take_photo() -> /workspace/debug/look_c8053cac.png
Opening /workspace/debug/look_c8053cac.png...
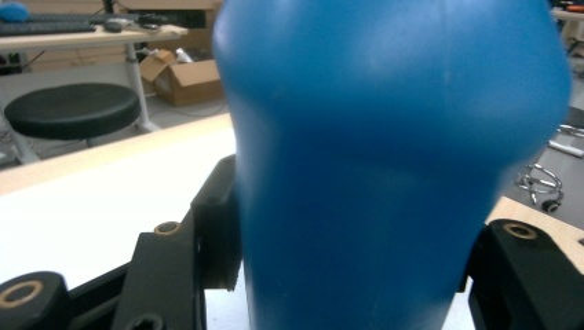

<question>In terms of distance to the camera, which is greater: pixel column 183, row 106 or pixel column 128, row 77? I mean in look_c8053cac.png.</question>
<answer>pixel column 183, row 106</answer>
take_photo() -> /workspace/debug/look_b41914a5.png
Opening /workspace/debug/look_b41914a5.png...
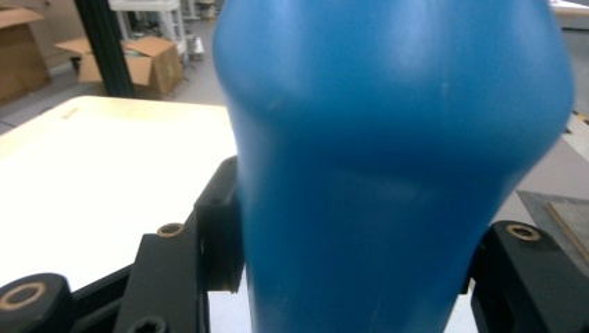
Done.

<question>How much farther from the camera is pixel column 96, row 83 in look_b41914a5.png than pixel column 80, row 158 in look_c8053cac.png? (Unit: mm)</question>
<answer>1958mm</answer>
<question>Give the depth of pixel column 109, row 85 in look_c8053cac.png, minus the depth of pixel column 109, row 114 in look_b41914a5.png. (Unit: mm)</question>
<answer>507mm</answer>
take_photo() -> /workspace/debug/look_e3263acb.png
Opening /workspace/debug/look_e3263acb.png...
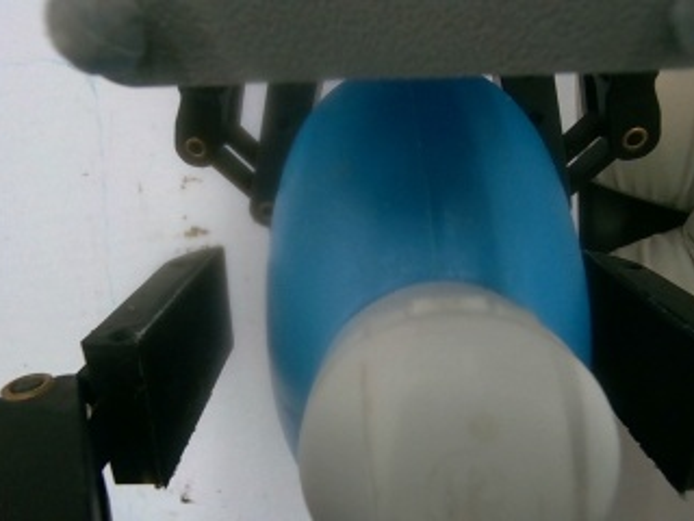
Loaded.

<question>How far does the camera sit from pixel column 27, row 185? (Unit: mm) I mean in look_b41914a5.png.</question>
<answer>roughly 319mm</answer>
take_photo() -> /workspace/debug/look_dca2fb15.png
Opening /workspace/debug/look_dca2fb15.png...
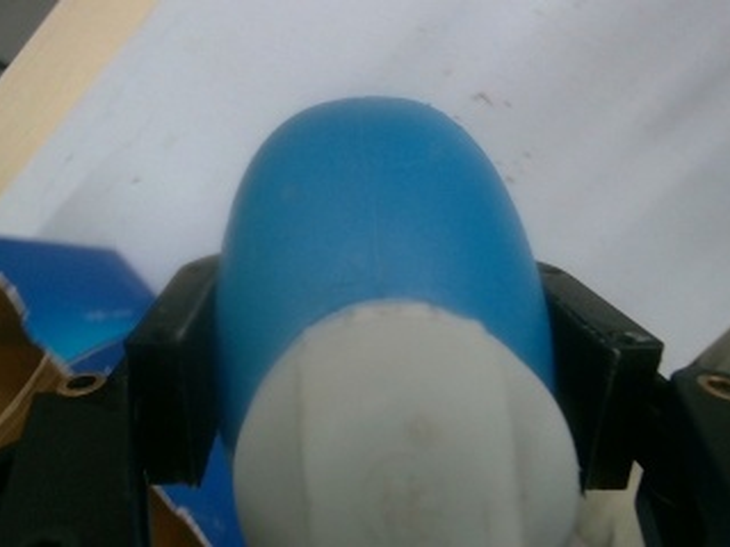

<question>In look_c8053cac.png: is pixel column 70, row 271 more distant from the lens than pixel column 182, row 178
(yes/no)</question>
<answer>no</answer>
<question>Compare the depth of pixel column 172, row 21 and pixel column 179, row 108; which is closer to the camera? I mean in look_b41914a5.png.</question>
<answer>pixel column 179, row 108</answer>
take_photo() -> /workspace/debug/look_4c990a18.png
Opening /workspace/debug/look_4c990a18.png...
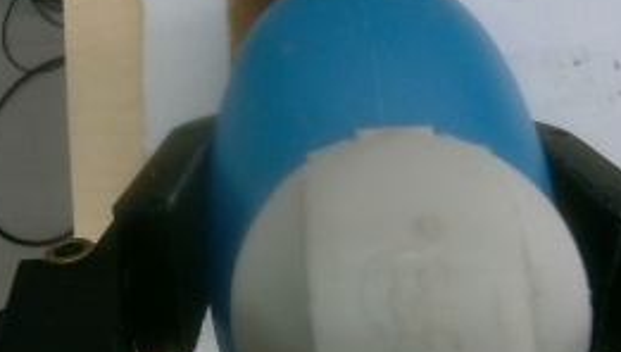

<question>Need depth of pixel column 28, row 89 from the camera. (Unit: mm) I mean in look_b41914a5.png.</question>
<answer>roughly 2099mm</answer>
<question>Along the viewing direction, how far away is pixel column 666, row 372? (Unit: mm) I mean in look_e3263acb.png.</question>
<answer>roughly 90mm</answer>
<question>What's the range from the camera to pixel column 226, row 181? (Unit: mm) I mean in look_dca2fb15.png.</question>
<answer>roughly 400mm</answer>
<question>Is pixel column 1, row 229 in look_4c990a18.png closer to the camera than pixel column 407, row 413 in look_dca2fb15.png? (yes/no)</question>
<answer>no</answer>
